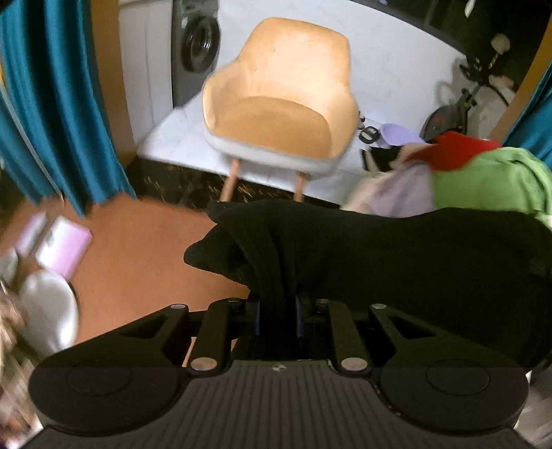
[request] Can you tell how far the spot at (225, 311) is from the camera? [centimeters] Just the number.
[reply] 9.0
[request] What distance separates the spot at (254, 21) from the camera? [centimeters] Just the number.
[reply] 140.2
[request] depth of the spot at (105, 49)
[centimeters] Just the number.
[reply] 64.2
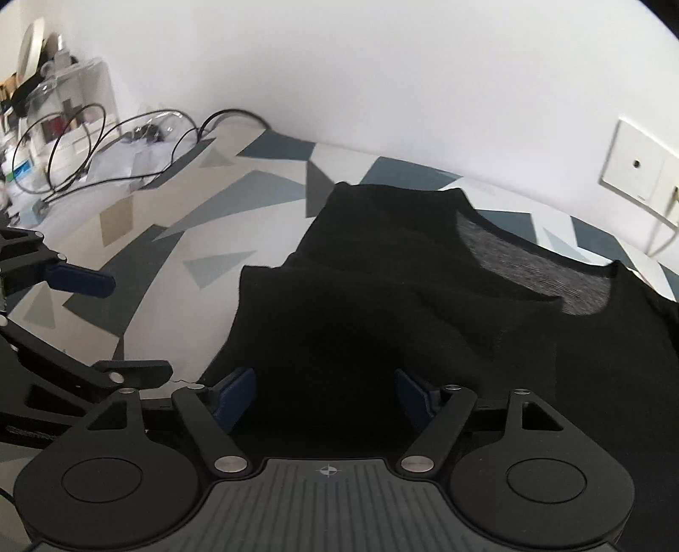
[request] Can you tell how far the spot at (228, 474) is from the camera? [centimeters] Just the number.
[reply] 5.4
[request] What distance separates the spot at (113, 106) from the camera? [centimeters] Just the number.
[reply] 47.7
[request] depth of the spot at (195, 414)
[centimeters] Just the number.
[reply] 7.5
